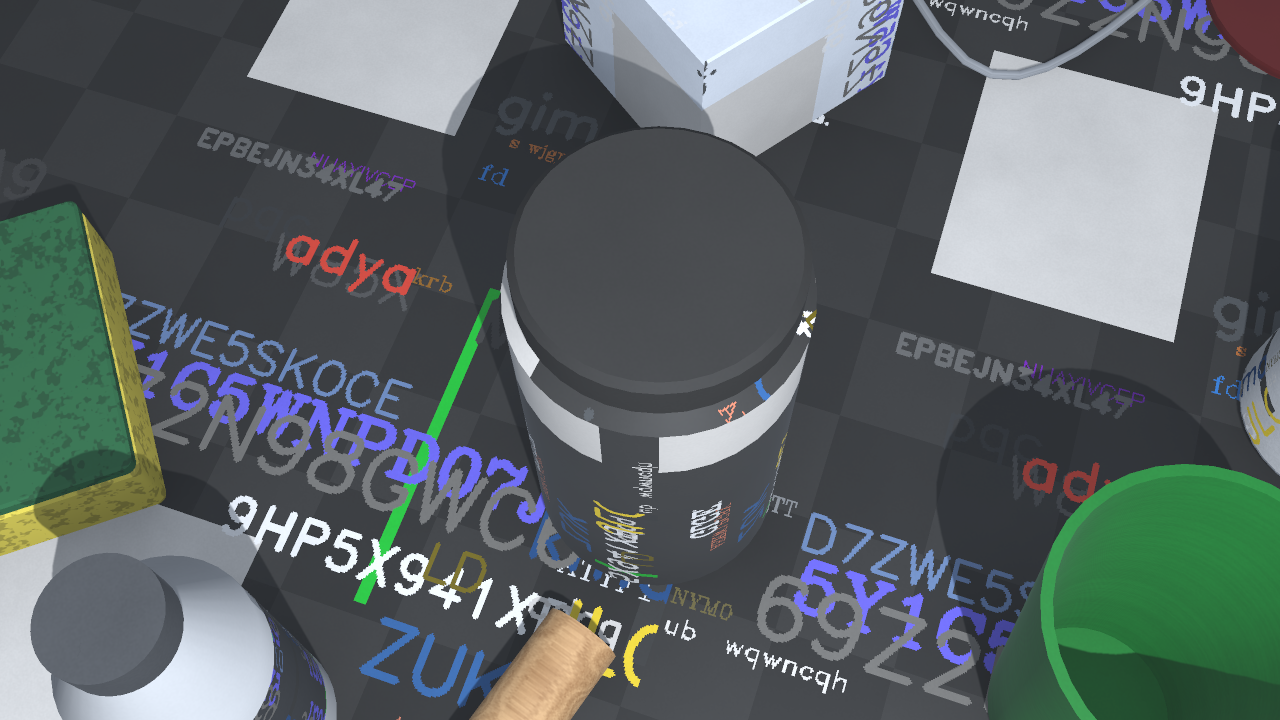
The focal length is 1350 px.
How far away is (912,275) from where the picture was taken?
483 mm

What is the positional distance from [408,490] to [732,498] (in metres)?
0.13

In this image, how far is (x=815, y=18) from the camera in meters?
0.45

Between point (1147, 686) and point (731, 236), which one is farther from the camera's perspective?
point (1147, 686)

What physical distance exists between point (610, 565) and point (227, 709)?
131mm

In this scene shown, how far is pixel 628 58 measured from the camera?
18.92 inches

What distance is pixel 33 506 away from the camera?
41.9cm

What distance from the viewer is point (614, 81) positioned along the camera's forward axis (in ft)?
1.66

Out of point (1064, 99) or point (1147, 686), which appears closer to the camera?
point (1147, 686)

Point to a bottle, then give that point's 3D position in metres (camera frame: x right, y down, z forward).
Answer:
[170, 646], at (-0.107, 0.065, 0.308)

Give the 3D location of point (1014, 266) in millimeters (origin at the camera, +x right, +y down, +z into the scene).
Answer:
(134, -34, 484)

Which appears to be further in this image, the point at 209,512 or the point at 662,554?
the point at 209,512

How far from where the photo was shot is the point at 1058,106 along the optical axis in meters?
0.51

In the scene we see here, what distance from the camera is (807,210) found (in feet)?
1.62

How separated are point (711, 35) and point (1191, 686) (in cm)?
24.7

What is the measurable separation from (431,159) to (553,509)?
159 mm

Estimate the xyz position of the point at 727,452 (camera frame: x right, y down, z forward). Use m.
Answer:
(0.022, 0.023, 0.334)

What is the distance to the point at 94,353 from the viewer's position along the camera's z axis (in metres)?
0.43
